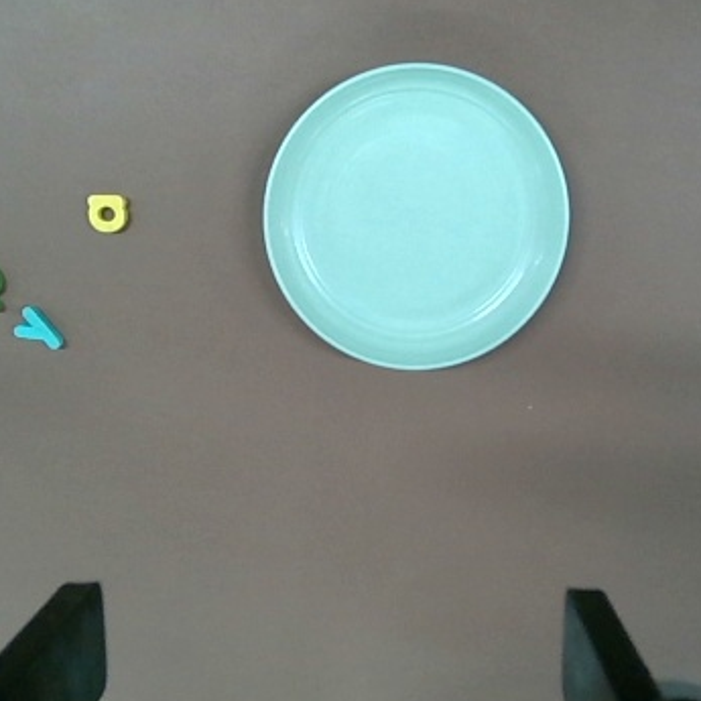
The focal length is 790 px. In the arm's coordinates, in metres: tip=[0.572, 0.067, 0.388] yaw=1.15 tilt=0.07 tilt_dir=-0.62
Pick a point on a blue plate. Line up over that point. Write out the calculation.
Blue plate: pixel (417, 194)
Spot straight below the gripper: (380, 301)
Gap right in the picture ≈ 0.026 m
Gap up in the picture ≈ 0.073 m
Picture right, in the arm's axes = (cos(yaw), sin(yaw)) = (cos(1.15), sin(1.15)) = (0.408, 0.913)
Picture up, in the arm's axes = (-sin(yaw), cos(yaw)) = (-0.913, 0.408)
Move = gap right × picture right + gap up × picture up = 0.026 × (0.408, 0.913) + 0.073 × (-0.913, 0.408) = (-0.056, 0.054) m
Target = tip + move = (0.572, 0.067) + (-0.056, 0.054) = (0.516, 0.121) m
Distance to move = √((-0.056)² + 0.054²) = 0.078 m
Lined up to begin with (within 0.02 m)? 0.078 ≥ 0.02, so no
